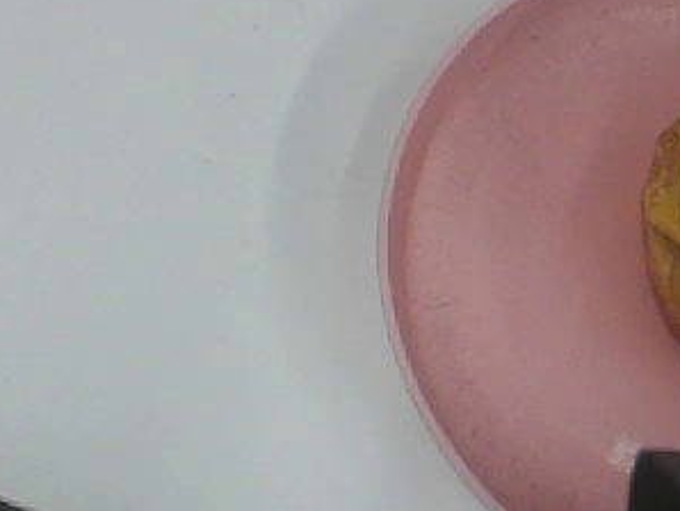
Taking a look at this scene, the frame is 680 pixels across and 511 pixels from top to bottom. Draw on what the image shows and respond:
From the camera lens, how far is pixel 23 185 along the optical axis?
1.137 ft

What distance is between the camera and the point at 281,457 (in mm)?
335

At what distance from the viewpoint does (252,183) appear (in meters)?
0.355

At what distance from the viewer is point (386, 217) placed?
0.333 metres

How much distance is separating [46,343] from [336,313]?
0.285ft

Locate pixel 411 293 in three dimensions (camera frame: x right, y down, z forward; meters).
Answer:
(0.022, 0.011, 0.349)

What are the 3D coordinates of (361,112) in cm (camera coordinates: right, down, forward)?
(0.7, -4.6, 36.5)

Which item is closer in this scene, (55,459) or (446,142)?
(55,459)

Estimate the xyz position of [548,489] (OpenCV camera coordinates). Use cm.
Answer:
(6.1, 6.9, 33.8)

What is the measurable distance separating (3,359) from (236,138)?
9.8cm

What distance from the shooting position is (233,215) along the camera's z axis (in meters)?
0.352

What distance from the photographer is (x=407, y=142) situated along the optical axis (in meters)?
0.338

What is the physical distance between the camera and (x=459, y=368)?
1.133 ft

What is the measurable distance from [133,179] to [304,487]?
107mm

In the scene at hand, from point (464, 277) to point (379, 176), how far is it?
4.2 centimetres

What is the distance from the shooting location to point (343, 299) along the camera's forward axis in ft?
1.144

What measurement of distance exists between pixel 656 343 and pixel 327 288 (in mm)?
102

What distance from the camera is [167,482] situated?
330 mm

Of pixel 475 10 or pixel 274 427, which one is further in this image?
pixel 475 10

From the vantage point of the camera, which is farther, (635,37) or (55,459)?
(635,37)

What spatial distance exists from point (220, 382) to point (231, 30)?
114mm
